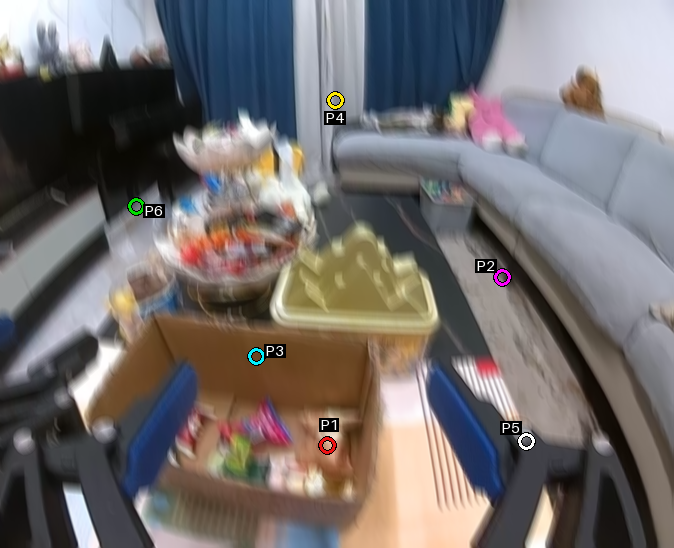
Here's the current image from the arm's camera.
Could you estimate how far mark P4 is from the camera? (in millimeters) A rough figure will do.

2291mm

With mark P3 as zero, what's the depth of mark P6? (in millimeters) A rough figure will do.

202mm

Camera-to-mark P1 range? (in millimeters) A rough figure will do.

290mm

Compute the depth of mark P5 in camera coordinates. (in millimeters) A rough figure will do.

70mm

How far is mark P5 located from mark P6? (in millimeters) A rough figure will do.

646mm

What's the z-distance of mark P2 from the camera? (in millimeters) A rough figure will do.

1343mm

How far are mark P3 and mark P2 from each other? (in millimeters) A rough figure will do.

1336mm

